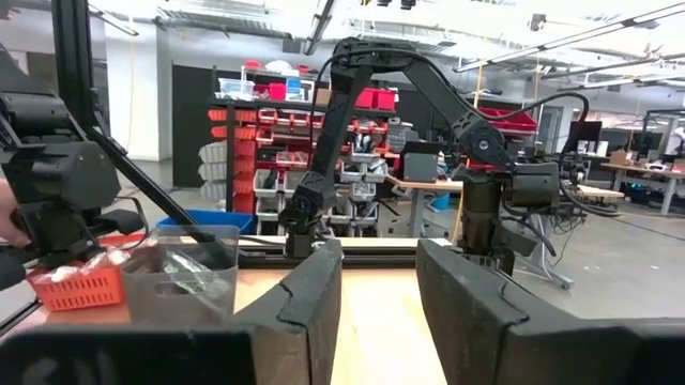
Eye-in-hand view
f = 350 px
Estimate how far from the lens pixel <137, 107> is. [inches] 180.7 in.
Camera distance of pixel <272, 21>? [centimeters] 433.9 cm.
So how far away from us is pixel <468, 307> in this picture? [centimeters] 6.8 cm.
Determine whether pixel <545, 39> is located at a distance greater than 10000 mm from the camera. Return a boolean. False
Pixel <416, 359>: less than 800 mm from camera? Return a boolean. True
